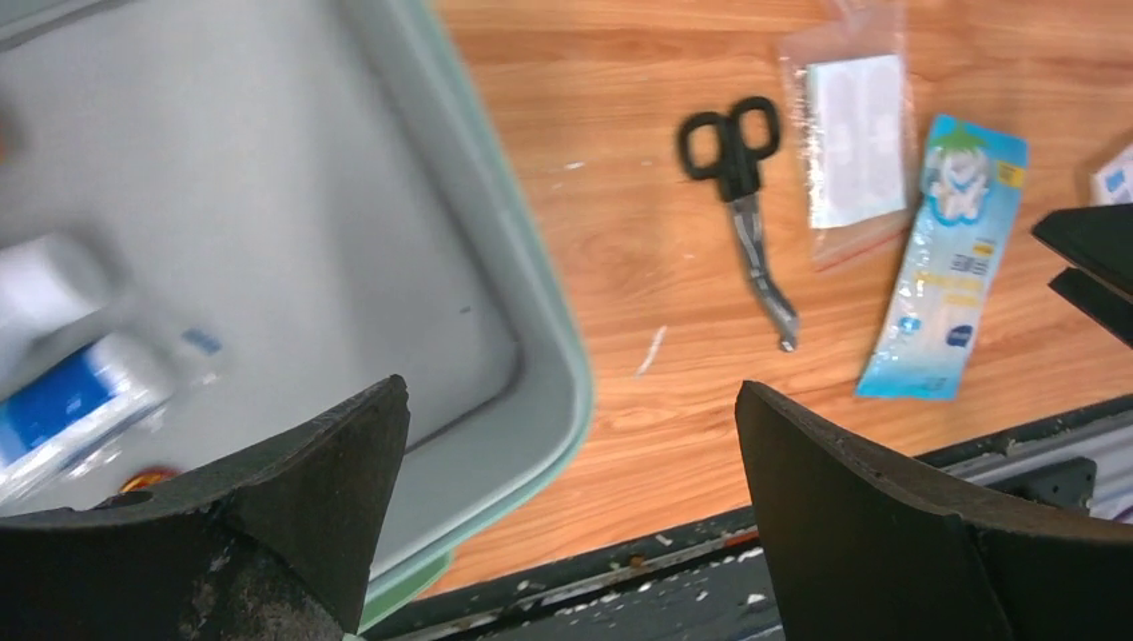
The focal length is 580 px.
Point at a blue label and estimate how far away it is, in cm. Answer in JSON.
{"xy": [68, 393], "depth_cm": 19.7}
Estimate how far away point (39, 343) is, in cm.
19.9
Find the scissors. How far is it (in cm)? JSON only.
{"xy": [734, 170], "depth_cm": 30.3}
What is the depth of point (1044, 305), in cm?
41.6
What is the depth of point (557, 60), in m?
0.265
